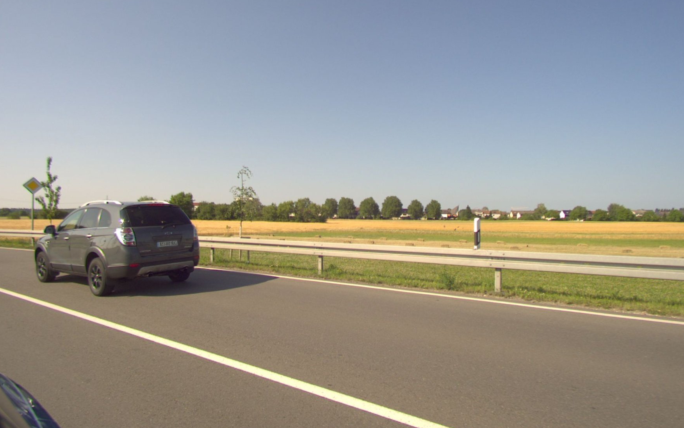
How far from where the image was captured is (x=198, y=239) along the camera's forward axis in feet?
21.5

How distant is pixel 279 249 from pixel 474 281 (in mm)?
16288

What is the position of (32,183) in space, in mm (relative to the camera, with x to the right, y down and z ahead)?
(-15277, -1482, 18921)

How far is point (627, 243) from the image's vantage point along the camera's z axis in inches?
2192

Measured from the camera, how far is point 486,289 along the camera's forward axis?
20452 millimetres

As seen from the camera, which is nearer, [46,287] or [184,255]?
[184,255]

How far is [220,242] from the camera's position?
6.90 m

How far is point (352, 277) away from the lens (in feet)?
75.6

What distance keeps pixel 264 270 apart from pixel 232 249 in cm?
308

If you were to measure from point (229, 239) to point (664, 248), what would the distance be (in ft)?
185

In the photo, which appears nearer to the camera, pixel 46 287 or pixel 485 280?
pixel 46 287

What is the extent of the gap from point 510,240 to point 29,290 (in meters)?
64.6

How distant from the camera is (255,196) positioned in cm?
1502

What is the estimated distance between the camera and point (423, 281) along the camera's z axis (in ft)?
73.3

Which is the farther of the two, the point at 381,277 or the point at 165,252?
the point at 381,277

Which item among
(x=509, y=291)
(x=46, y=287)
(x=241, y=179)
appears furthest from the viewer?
(x=509, y=291)

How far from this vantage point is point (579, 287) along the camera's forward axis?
20761 mm

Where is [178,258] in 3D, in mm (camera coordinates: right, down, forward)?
(-2660, 702, 6281)

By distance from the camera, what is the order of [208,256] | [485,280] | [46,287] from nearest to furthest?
[208,256], [46,287], [485,280]

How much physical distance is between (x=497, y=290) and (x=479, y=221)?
14.6 meters

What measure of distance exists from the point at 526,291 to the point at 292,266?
46.7ft

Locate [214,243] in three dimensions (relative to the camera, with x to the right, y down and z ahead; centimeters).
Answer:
(-221, 49, 669)

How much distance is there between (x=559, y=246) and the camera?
51.8 metres
